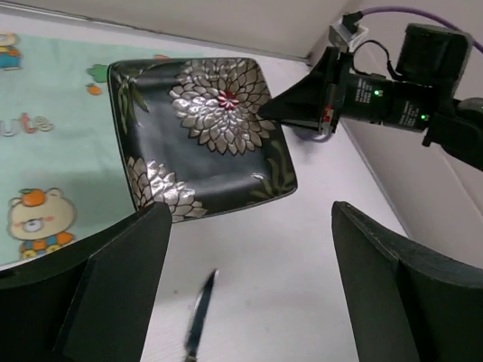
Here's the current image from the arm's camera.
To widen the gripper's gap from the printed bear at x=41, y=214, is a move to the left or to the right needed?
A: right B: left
A
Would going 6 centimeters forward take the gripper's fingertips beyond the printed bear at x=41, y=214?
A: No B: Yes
A
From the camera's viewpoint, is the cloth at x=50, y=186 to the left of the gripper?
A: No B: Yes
B
